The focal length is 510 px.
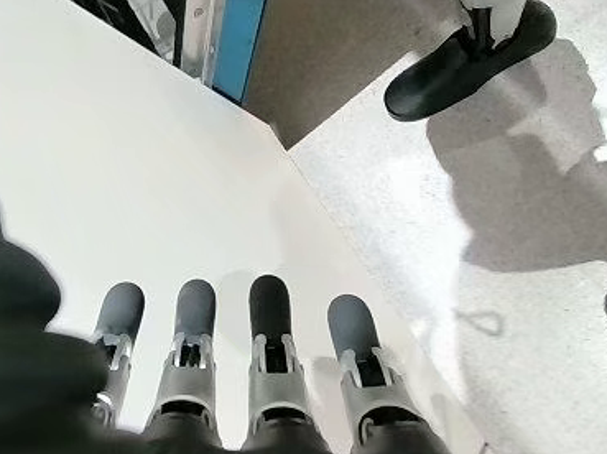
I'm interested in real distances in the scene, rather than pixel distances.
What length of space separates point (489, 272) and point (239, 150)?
30.0cm

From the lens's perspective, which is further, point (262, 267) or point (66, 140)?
point (262, 267)

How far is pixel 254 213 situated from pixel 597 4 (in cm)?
44.9

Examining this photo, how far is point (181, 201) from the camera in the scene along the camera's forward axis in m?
0.305

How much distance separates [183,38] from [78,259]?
13.25 inches

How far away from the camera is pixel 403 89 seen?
2.105 feet

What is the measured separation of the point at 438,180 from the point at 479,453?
0.930 feet

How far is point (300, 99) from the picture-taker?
2.322 ft

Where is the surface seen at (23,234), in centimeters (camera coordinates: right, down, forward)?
(-10.3, 0.3, 17.7)

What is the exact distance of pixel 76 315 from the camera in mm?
177

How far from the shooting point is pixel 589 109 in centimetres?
58.1

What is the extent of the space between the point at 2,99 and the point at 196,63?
0.991 feet

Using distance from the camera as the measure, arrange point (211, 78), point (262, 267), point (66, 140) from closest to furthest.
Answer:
1. point (66, 140)
2. point (262, 267)
3. point (211, 78)

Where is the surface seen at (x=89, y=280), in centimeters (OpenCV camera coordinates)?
(-8.4, 2.1, 19.3)

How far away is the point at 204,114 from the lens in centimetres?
45.4

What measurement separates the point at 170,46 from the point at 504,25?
0.330 meters

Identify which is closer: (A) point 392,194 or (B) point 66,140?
(B) point 66,140

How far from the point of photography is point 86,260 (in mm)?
197

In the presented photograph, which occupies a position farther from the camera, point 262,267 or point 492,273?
point 492,273

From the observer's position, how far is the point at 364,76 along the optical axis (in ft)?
2.217

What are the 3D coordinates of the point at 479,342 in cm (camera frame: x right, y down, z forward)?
(17.4, 11.8, 58.5)

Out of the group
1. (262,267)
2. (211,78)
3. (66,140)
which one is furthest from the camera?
(211,78)

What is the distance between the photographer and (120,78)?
0.345 m
